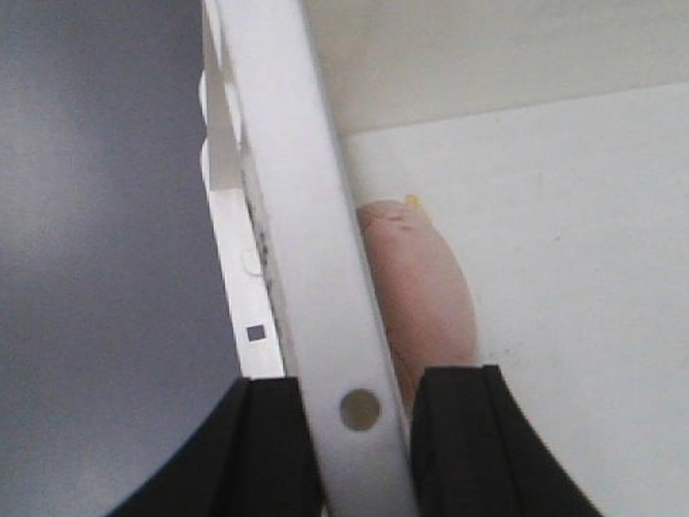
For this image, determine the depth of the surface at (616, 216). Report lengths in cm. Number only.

38.6

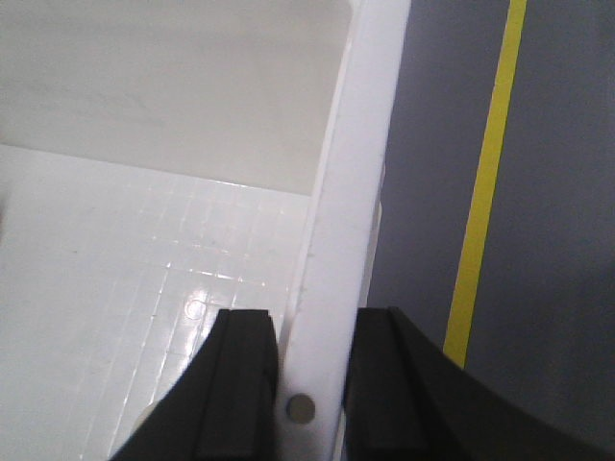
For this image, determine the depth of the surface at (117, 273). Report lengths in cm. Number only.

35.4

